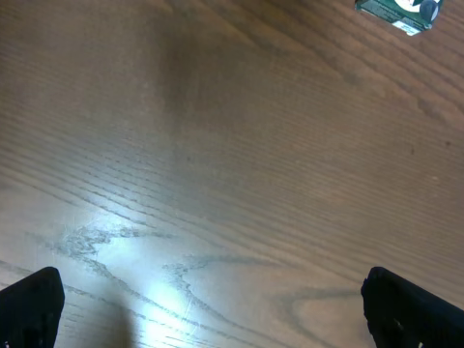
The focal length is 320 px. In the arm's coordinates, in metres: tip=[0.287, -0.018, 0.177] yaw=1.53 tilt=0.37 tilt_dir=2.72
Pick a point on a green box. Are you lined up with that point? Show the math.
Green box: at (411, 14)
Spot straight below the gripper: (178, 187)
Offset right in the image ≈ 0.190 m
Offset up in the image ≈ 0.148 m
Image right, in the arm's axes = (cos(yaw), sin(yaw)) = (cos(1.53), sin(1.53)) = (0.041, 0.999)
Image up, in the arm's axes = (-sin(yaw), cos(yaw)) = (-0.999, 0.041)
Move = offset right * image right + offset up * image up = 0.190 * (0.041, 0.999) + 0.148 * (-0.999, 0.041) = (-0.140, 0.196) m
Goal = tip + move = (0.287, -0.018) + (-0.140, 0.196) = (0.147, 0.178) m
Distance to move = sqrt((-0.140)^2 + 0.196^2) = 0.241 m
Lined up (within 0.02 m)? 0.241 >= 0.02, so no
